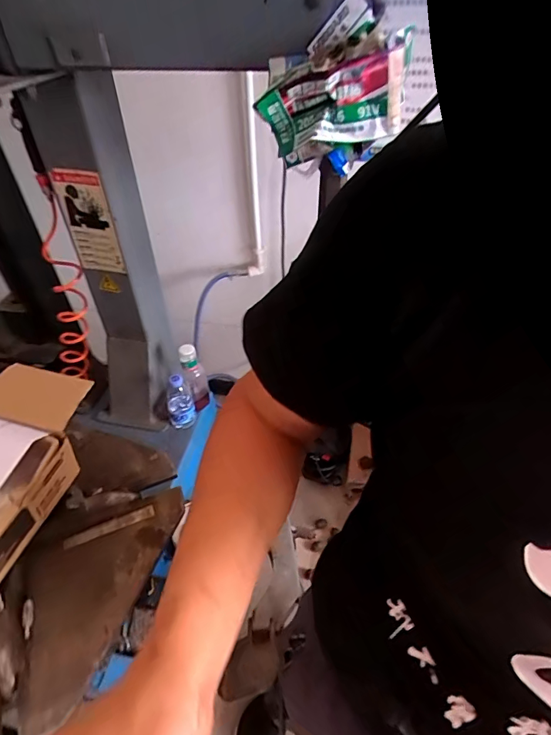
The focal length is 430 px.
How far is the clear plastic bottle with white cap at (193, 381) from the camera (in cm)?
113.0
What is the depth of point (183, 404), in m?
1.09
